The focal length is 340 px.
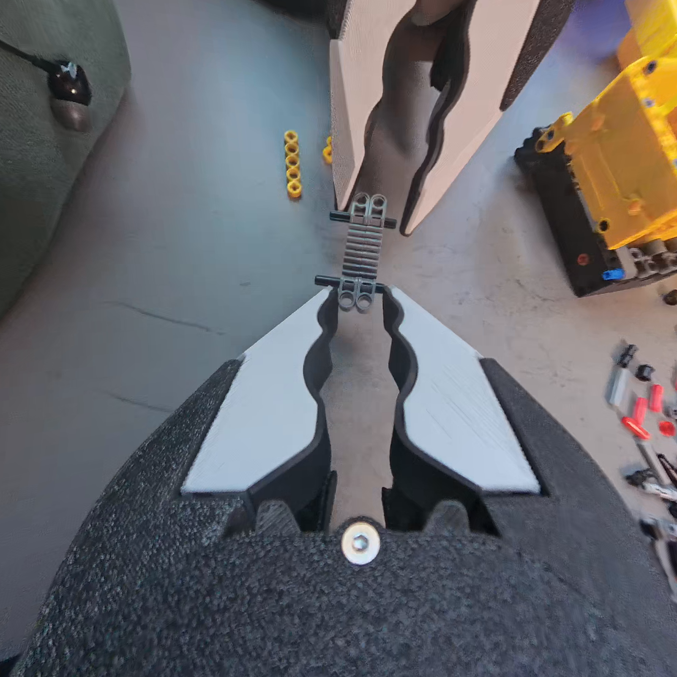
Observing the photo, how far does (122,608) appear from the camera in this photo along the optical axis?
0.162ft

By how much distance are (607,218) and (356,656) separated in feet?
0.672

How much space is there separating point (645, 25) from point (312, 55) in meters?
0.235

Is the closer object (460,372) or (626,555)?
(626,555)

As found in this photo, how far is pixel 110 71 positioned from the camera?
0.157 meters

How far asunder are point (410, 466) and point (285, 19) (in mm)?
268

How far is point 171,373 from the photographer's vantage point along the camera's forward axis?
6.13 inches

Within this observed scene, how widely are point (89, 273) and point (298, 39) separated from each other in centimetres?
18.5

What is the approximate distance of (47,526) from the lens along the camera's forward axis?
5.46 inches

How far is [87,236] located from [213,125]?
0.280 feet

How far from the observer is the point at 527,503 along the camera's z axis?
6.0cm

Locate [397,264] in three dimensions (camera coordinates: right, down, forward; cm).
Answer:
(3.4, -4.2, 18.3)

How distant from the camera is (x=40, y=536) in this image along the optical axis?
0.138 m

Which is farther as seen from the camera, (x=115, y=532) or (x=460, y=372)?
(x=460, y=372)

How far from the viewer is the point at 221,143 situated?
183 millimetres

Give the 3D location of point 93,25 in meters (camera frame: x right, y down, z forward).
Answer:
(-0.103, -0.134, 0.147)

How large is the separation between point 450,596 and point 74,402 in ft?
0.519

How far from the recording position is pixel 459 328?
180 millimetres

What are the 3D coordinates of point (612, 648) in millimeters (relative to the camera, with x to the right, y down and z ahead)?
(34, 38, 41)

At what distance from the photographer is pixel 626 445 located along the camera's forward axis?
179mm
